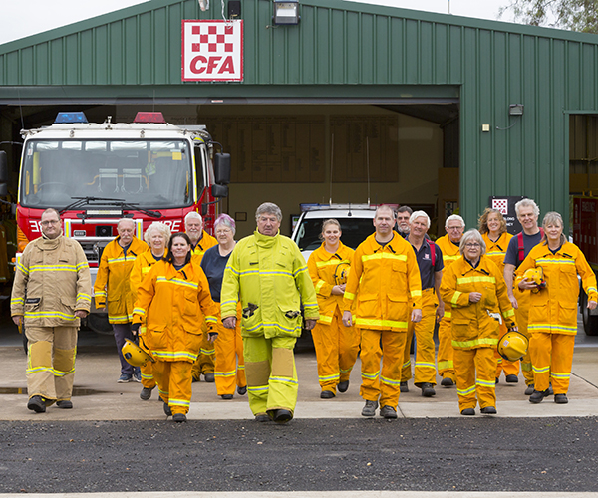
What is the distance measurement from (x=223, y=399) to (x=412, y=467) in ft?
10.00

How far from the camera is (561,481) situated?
17.9 feet

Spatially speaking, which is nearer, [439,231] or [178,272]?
[178,272]

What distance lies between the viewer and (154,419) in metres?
7.50

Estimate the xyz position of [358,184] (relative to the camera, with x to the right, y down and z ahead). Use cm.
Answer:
(188, -204, 2795)

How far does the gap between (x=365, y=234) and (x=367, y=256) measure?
4934mm

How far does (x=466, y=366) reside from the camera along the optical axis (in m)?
7.61

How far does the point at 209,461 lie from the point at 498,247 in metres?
4.56

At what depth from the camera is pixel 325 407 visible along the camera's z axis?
316 inches

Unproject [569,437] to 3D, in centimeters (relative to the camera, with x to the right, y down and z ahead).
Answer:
(205, 143, 668)

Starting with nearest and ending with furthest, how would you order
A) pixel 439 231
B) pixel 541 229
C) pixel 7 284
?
pixel 541 229, pixel 7 284, pixel 439 231

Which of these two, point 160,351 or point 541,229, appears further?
point 541,229

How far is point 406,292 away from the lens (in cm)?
750

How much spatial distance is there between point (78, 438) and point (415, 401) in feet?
10.5

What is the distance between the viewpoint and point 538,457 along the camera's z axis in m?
6.07

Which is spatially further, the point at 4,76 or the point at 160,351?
the point at 4,76

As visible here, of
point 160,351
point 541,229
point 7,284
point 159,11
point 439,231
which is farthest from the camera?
point 439,231

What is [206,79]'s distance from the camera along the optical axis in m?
14.5

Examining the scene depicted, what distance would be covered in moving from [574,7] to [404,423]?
122 feet

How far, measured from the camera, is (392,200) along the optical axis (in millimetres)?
28203

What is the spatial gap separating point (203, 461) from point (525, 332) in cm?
420

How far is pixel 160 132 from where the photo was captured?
38.9 ft

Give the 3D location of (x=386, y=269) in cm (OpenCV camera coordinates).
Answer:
(73, 17, 743)
